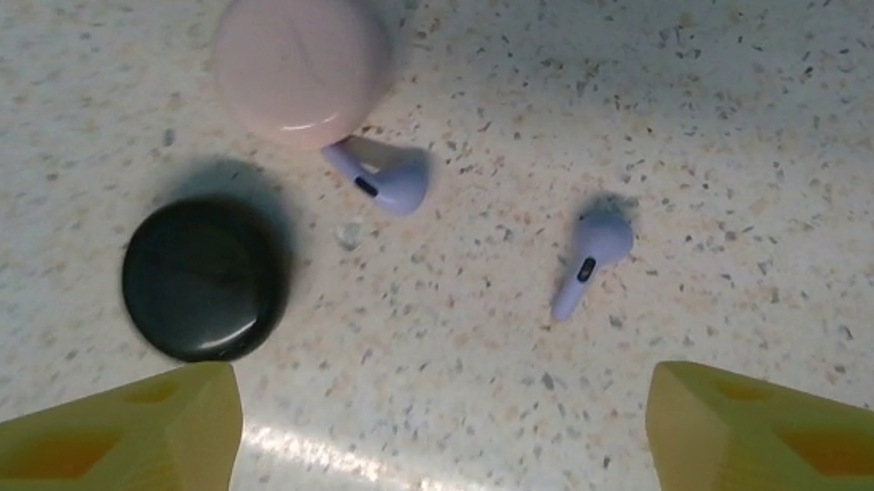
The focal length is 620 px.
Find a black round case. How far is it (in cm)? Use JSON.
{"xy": [205, 278], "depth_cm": 17.2}
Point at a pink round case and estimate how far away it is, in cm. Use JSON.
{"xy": [301, 61], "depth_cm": 16.6}
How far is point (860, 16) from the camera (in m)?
0.170
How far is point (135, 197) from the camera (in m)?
0.193
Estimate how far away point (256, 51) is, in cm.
16.8
